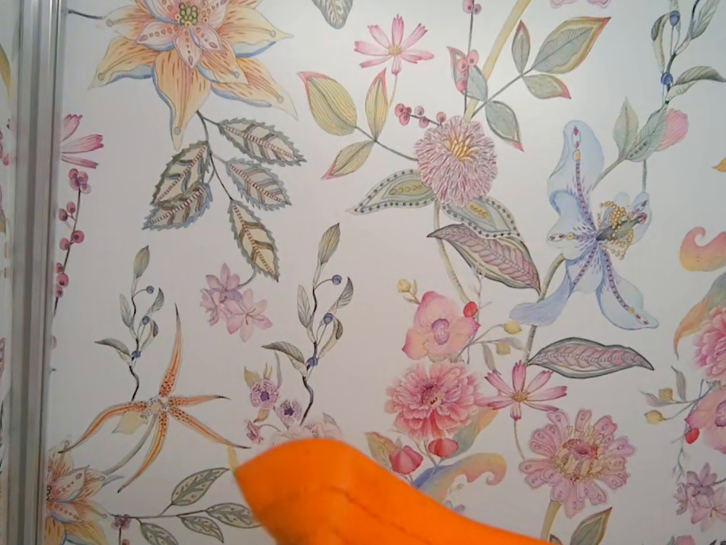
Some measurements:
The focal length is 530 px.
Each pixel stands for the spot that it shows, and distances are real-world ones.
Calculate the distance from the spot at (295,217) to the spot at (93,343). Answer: 29.4 centimetres
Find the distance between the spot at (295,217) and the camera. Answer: 63.3 centimetres
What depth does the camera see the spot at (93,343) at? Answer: 63.7 centimetres
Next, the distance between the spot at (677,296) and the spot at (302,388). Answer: 47.9 centimetres
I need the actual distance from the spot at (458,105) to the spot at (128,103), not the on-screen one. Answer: 37.3 centimetres
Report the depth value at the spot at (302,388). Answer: 67.8 centimetres
